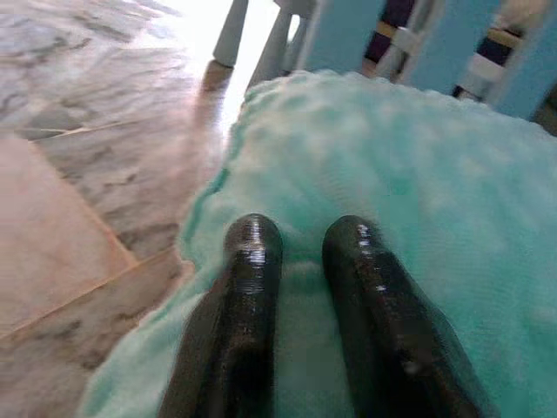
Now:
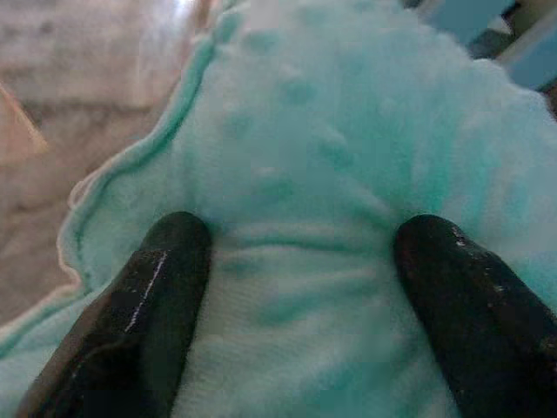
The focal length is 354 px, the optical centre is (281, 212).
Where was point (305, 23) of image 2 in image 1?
[296, 91]
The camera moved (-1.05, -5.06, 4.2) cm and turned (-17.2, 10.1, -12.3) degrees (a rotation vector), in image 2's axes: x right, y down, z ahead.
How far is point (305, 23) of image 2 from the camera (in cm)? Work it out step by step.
Match in image 1: (296, 91)
Lens distortion: small
Without the rotation = (296, 91) rotated by (17.2, -10.1, 12.3) degrees = (273, -45)
Shift in y = -45 - 23 = -68 px
Pixels from centre = -45 - 212 = -257 px
Depth = (focal length * move down - pixels from centre * move ahead) / shift = (354 * (-5.06) - (-257) * 4.2) / (-68) = (-1791.24 - (-1079.4)) / (-68) = -711.84 / (-68) = 10.5 cm
